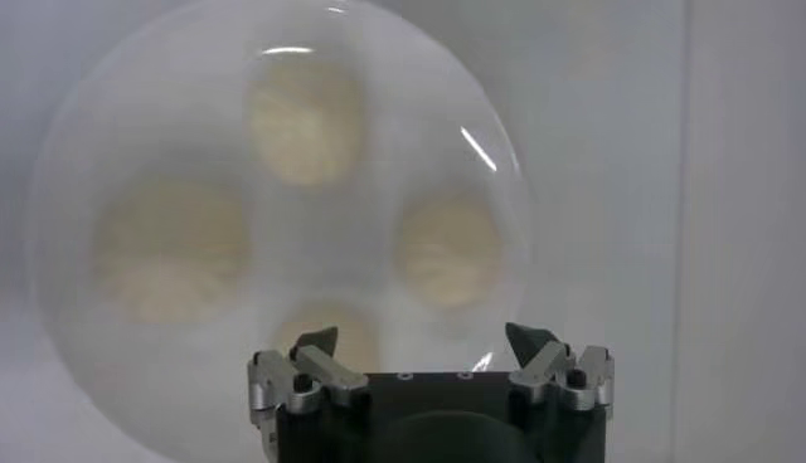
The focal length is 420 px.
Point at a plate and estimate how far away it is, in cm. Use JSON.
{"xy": [330, 208], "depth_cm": 28.6}
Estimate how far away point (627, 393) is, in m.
0.398
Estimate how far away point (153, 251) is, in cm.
24.7
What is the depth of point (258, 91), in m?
0.262
